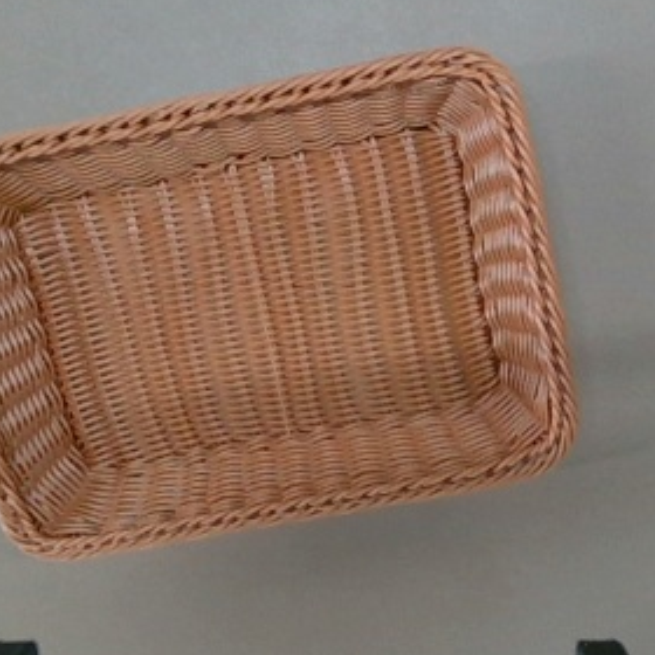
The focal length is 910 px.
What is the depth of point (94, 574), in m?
0.59
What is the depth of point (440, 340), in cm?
56.2
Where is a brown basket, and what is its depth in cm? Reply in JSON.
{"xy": [258, 302], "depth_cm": 55.8}
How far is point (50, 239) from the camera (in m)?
0.55
